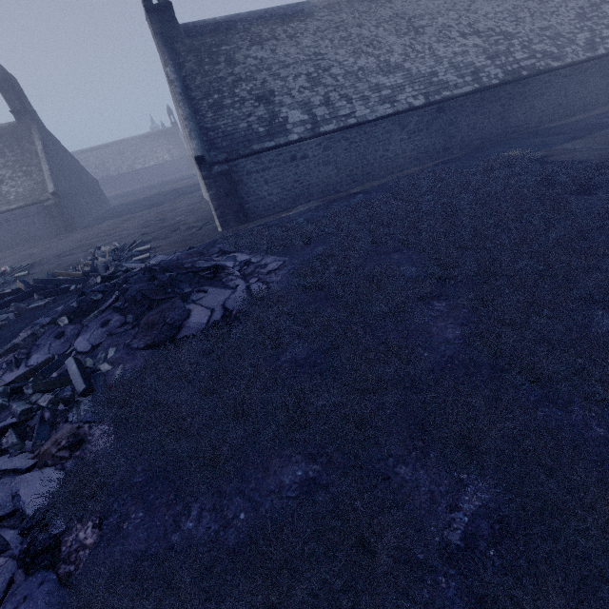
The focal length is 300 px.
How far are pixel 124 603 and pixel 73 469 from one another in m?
2.03

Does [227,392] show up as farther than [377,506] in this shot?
Yes

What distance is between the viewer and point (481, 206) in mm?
8383

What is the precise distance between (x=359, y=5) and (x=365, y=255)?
18.6 m

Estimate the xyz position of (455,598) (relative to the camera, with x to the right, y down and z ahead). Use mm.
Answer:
(1213, 2361, 2449)

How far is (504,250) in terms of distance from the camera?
239 inches

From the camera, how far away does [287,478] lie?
3594 mm

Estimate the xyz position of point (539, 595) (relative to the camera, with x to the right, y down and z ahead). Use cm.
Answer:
(166, 205, 215)

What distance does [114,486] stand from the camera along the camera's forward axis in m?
4.02

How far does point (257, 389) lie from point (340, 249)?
501 centimetres

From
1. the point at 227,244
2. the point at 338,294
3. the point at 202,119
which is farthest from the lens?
the point at 202,119

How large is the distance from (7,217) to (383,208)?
98.4ft

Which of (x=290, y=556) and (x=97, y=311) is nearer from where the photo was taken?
(x=290, y=556)

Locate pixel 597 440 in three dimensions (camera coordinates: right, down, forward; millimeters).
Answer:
(2971, 1377, 3092)

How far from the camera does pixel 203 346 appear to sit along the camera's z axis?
5.93 meters

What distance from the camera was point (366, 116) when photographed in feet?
48.2

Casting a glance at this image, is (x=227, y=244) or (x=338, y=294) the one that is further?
(x=227, y=244)

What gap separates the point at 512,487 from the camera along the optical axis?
9.41 ft

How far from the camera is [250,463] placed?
12.2 ft

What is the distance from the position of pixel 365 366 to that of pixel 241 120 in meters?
14.0

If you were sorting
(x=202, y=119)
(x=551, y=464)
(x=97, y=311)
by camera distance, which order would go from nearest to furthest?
(x=551, y=464) < (x=97, y=311) < (x=202, y=119)

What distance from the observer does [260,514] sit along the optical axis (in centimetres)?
319

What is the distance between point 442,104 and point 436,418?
1783cm
